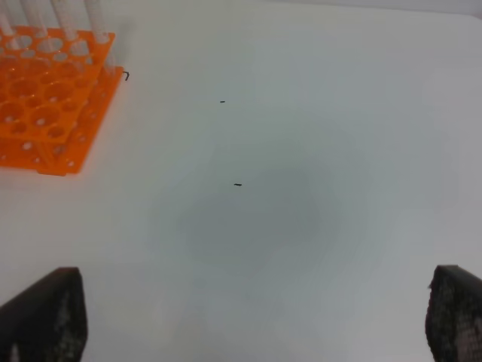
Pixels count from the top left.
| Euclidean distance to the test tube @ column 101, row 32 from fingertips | 45 cm |
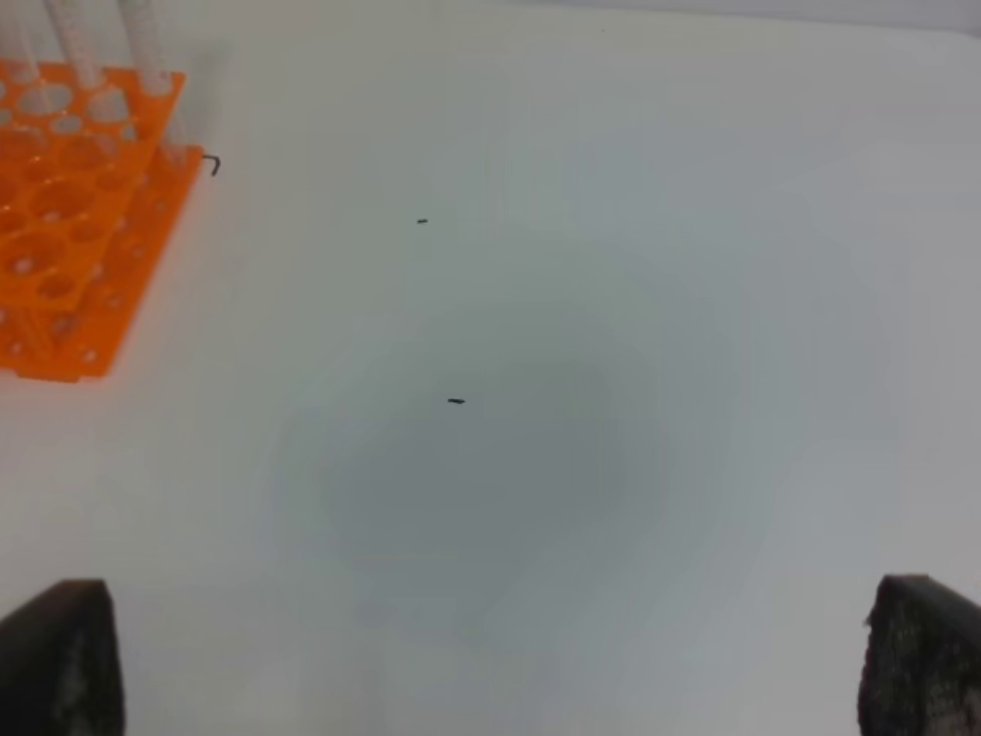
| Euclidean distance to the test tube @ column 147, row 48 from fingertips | 45 cm |
